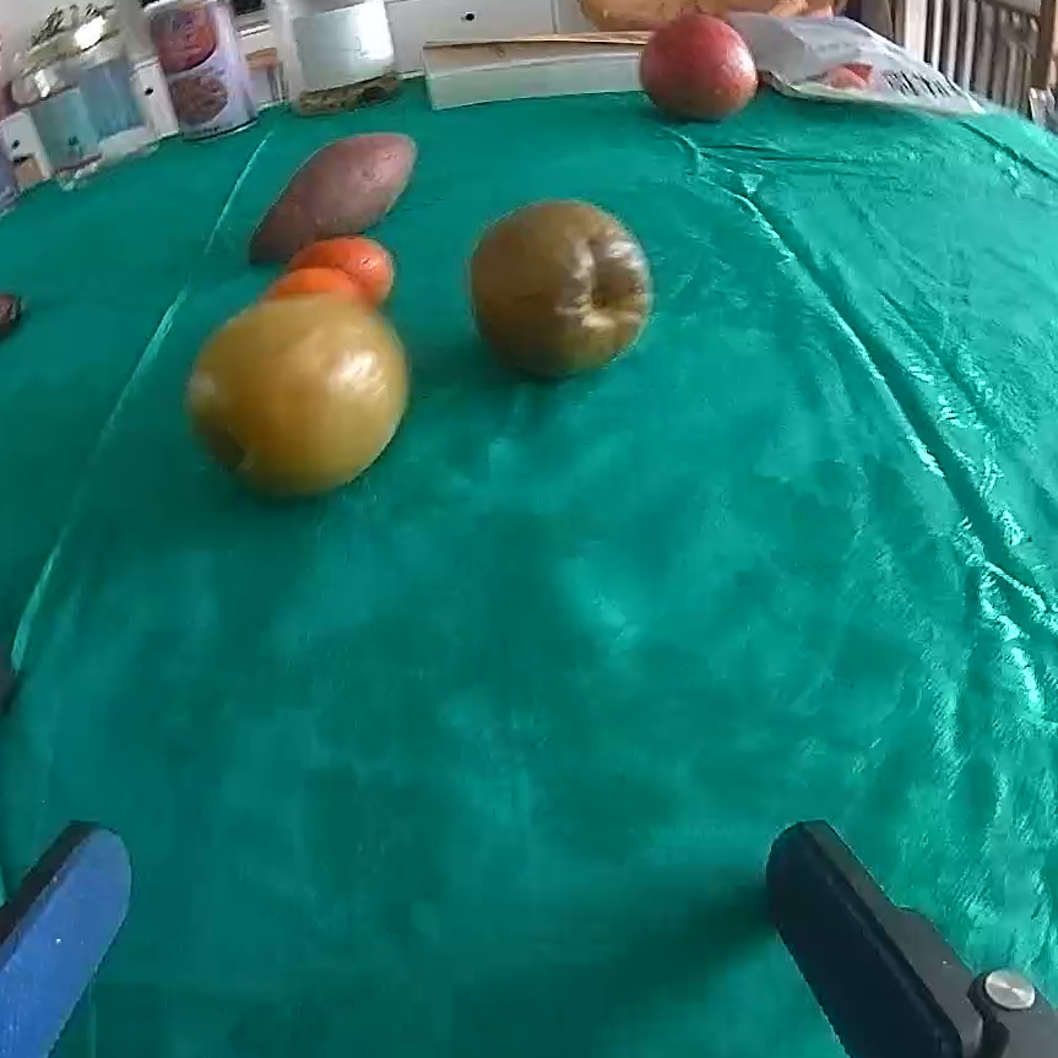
nearest pick (the yellow-green round fruit located at <299, 389>, the orange located at <361, 256>) = yellow-green round fruit
the yellow-green round fruit located at <299, 389> width (mm) = 51
